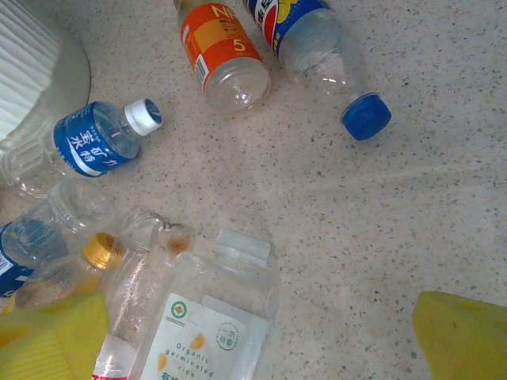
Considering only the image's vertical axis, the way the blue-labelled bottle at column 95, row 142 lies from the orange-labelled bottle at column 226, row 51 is down.
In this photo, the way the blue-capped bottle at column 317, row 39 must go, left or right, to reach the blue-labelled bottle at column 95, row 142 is left.
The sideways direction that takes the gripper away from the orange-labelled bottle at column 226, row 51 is right.
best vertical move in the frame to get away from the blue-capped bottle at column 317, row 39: down
